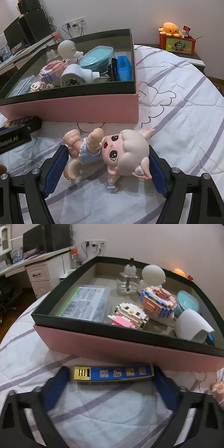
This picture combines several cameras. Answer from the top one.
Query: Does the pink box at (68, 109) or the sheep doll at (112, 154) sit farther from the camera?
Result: pink box
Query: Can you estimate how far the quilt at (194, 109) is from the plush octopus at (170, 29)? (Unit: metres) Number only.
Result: 0.983
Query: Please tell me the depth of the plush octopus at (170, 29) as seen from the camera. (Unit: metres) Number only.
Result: 0.728
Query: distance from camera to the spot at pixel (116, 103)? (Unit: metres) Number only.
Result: 0.118
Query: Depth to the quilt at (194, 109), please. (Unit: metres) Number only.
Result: 0.135
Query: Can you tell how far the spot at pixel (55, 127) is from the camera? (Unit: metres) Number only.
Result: 0.158
